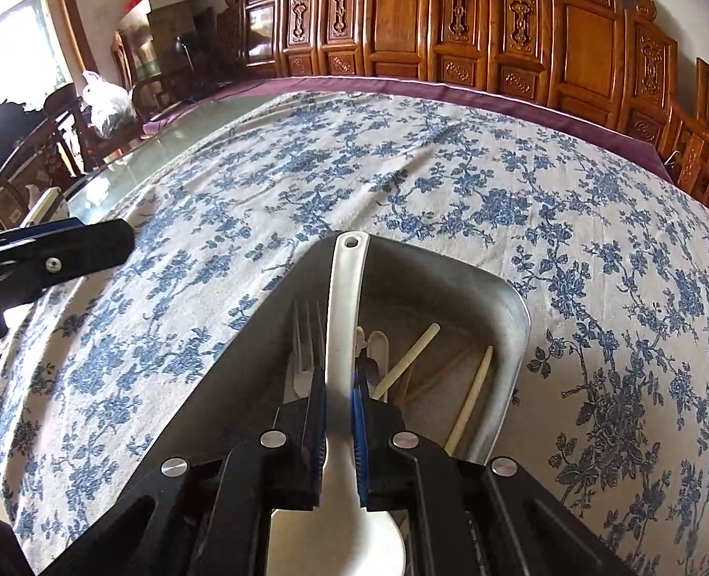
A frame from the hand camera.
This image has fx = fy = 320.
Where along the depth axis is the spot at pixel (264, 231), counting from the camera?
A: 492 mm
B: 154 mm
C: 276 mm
C: 276 mm
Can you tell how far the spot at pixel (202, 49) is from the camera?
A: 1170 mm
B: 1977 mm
A: 1170 mm
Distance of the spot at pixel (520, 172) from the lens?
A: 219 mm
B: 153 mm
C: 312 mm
C: 312 mm
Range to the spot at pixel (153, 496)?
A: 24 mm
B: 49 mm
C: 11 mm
B: 49 mm
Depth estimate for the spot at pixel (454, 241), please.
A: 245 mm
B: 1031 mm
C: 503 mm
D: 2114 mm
A: 245 mm
